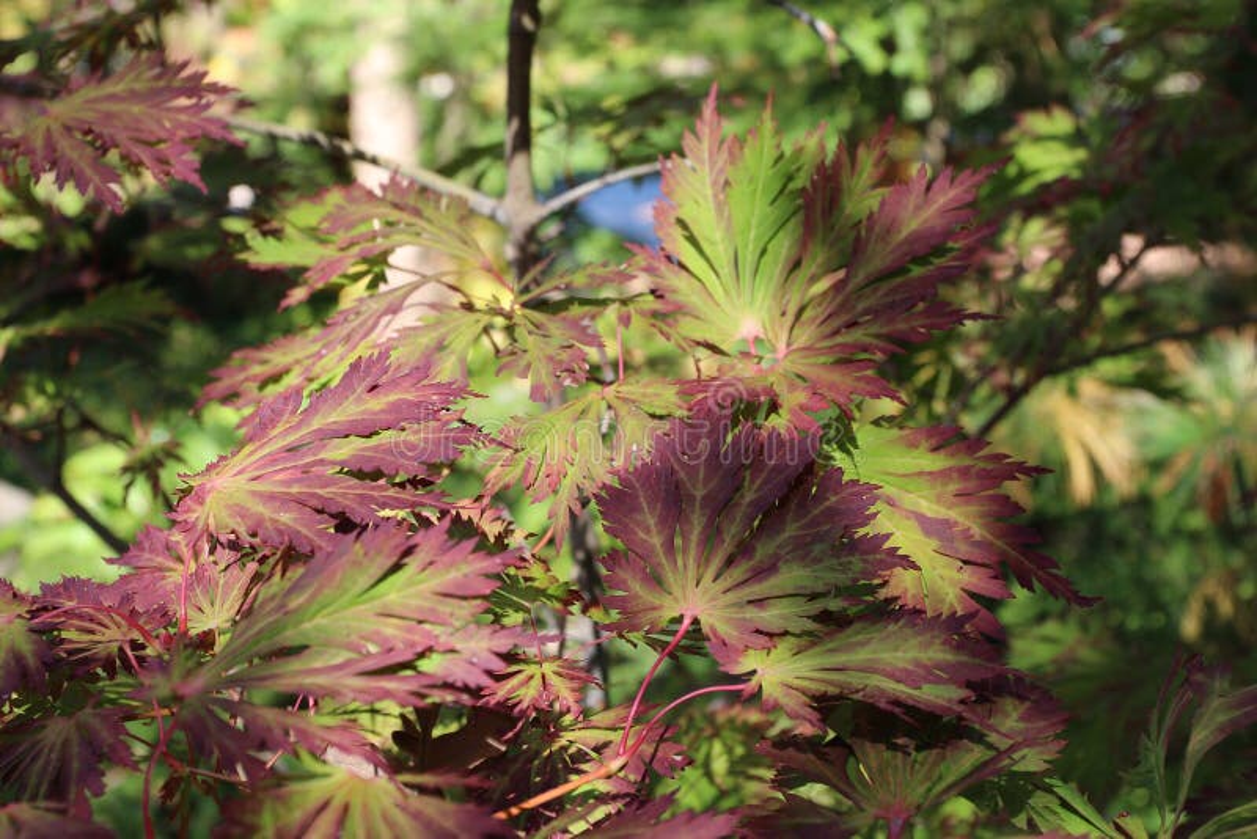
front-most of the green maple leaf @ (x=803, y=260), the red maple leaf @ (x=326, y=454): red maple leaf
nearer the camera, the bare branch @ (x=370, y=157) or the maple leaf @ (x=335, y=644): maple leaf
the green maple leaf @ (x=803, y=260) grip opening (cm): 9.5
